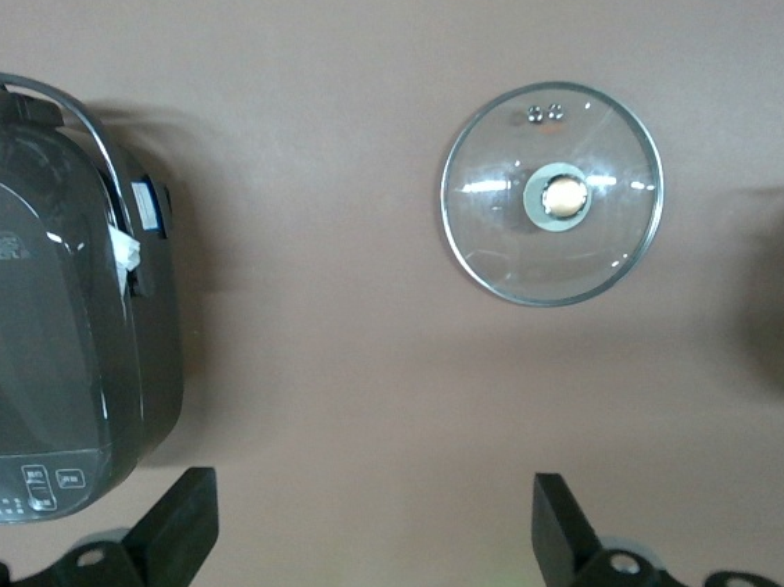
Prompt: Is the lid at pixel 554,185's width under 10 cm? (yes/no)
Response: No

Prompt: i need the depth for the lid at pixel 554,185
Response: 53.2 cm

